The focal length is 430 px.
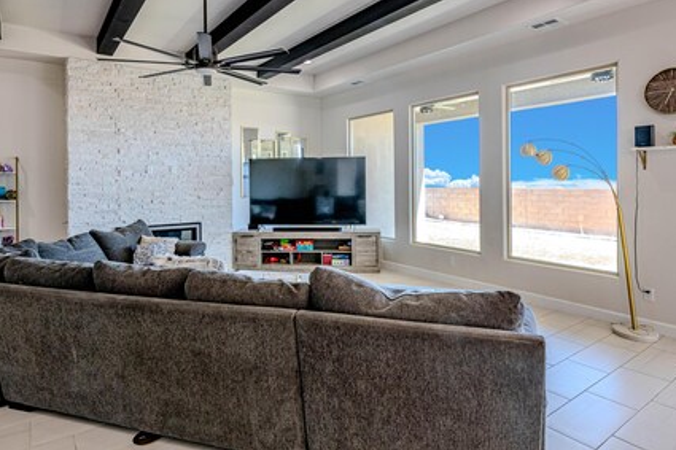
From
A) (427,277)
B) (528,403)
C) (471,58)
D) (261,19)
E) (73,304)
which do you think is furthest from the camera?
(427,277)

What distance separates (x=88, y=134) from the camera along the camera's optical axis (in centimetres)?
510

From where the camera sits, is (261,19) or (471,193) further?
(471,193)

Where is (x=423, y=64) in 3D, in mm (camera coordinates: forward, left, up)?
(5335, -1095, 2073)

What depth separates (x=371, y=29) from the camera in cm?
433

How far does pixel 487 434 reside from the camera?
1.79 m

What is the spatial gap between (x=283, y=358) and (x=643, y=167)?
3.55 metres

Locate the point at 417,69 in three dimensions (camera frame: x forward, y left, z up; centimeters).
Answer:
(554, -105, 209)

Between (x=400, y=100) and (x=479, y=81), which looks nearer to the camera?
(x=479, y=81)

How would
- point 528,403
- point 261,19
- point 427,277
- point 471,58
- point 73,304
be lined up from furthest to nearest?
point 427,277
point 471,58
point 261,19
point 73,304
point 528,403

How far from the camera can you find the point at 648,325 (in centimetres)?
387

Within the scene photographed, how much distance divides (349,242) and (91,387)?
4266mm

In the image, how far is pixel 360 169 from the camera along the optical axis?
6.26 m

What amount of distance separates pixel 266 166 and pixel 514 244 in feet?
11.6

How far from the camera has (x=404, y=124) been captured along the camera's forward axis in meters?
5.97

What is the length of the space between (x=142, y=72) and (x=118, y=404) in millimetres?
4462

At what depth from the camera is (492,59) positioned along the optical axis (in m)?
4.72

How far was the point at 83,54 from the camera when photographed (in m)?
4.92

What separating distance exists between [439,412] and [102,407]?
1.80 m

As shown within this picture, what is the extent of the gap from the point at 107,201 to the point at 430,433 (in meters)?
4.87

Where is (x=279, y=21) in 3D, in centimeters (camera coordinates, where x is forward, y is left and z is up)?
(438, 63, 219)

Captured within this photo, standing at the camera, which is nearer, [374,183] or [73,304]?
[73,304]

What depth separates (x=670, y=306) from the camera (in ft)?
12.3
